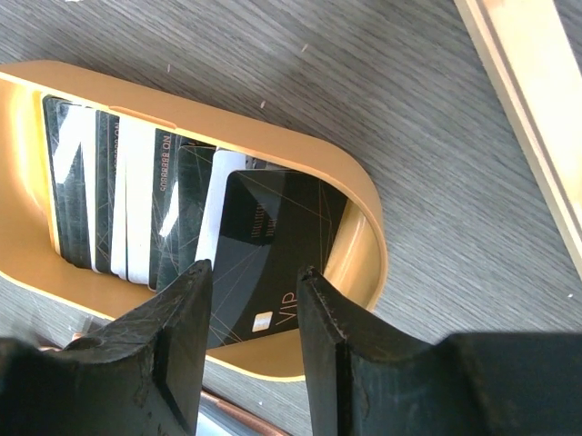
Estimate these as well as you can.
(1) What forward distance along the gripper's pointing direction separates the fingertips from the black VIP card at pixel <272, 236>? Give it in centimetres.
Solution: 1.7 centimetres.
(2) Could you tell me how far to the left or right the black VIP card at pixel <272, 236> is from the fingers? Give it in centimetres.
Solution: 0.7 centimetres to the right.
